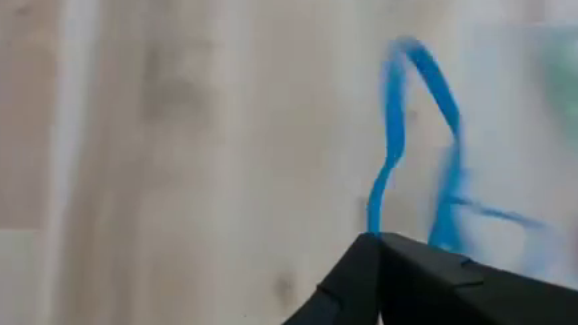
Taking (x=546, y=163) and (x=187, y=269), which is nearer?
(x=187, y=269)

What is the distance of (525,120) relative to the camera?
1.054 ft

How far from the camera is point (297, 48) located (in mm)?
286

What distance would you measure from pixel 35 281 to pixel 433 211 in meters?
0.23

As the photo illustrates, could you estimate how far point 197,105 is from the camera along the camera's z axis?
0.863 ft

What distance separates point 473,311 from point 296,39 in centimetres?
25.1

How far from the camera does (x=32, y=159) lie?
0.24 m

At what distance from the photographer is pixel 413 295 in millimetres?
74

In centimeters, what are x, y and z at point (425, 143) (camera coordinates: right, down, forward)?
(9.6, -1.4, 29.5)

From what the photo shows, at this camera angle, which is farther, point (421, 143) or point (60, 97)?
point (421, 143)

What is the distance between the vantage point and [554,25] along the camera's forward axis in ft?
1.14

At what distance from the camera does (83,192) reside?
0.24m

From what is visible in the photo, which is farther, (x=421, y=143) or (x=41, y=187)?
(x=421, y=143)

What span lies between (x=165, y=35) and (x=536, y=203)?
0.932 feet

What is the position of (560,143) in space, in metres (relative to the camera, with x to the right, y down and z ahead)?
(0.218, -0.016, 0.326)

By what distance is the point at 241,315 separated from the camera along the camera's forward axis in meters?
0.24

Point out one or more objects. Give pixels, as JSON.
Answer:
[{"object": "blue rubber band", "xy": [418, 145]}]

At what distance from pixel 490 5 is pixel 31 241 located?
35.3 cm
